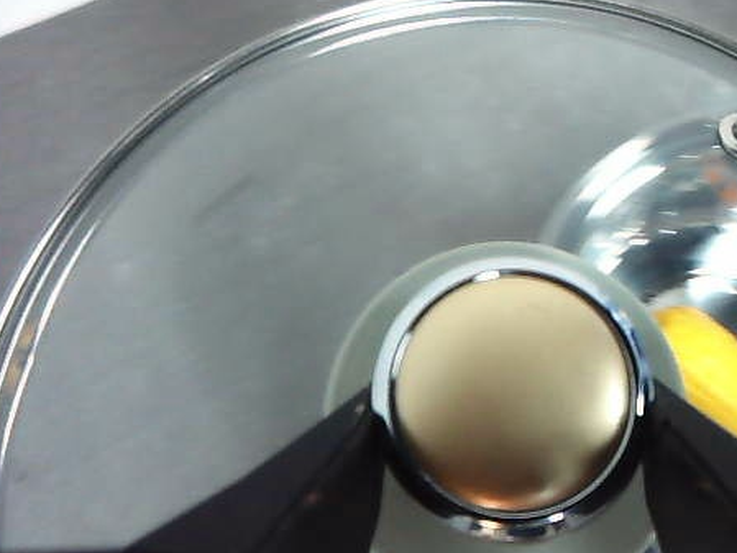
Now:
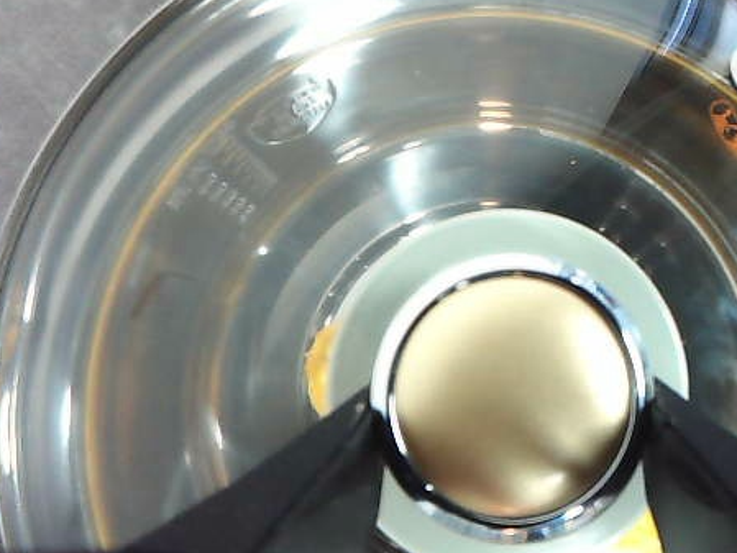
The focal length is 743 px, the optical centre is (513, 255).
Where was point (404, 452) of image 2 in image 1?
moved
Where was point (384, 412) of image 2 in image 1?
moved
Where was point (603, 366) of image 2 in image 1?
moved
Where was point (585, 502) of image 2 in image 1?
moved
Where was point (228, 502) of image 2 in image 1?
on the gripper
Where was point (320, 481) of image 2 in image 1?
on the gripper
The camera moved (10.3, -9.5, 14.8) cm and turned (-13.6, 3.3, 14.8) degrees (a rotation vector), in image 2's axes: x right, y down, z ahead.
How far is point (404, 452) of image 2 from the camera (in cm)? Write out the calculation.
In image 1: it moved, so can't triangulate
Estimated depth ≈ 10.9 cm
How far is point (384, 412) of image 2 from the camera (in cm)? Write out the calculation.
In image 1: it moved, so can't triangulate
Estimated depth ≈ 11.5 cm
